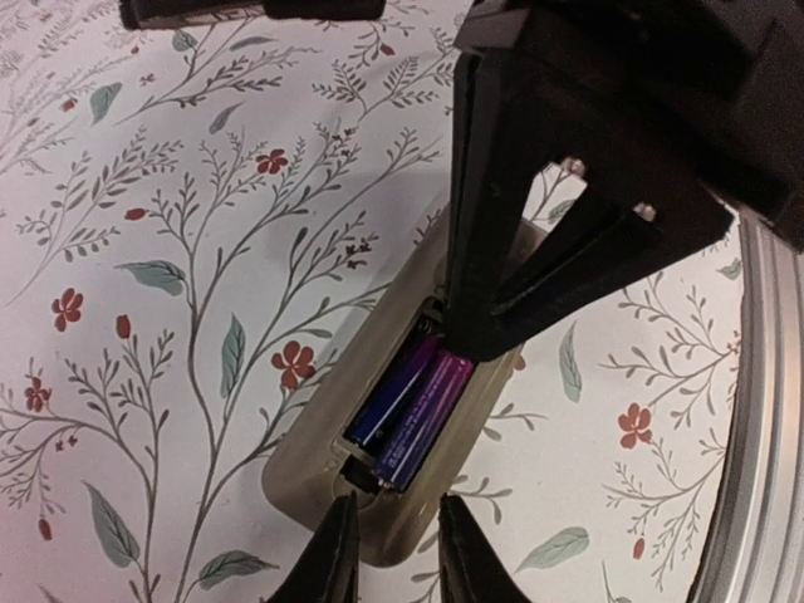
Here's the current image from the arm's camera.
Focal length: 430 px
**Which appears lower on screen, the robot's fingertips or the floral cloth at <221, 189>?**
the robot's fingertips

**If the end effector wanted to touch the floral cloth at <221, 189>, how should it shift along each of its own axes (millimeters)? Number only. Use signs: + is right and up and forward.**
[-73, +57, +103]

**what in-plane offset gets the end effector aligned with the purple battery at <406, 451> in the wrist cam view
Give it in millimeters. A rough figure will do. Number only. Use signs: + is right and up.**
[+2, +7]

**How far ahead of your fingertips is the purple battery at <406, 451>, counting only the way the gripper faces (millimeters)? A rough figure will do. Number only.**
14

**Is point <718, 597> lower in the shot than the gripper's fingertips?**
yes

